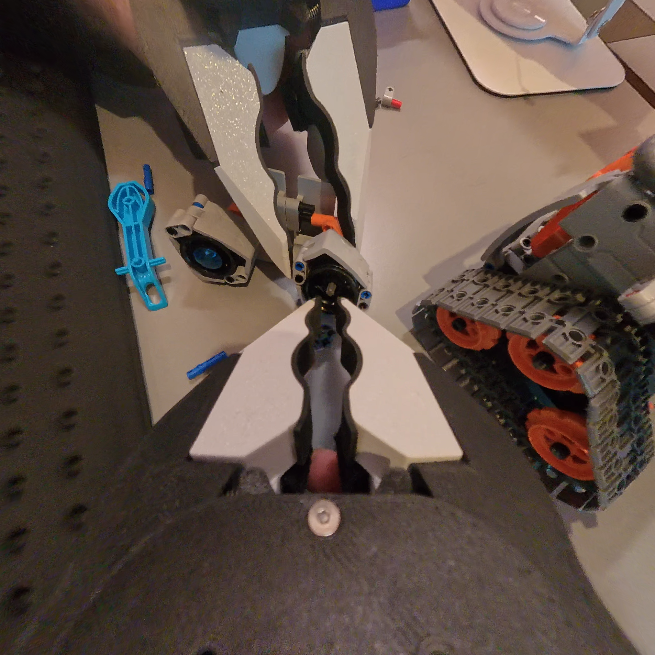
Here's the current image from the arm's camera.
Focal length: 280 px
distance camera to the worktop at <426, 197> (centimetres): 22.0
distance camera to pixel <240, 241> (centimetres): 15.6
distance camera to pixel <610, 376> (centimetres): 10.0
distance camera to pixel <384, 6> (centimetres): 29.1
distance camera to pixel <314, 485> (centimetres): 14.9
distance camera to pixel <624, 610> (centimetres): 14.2
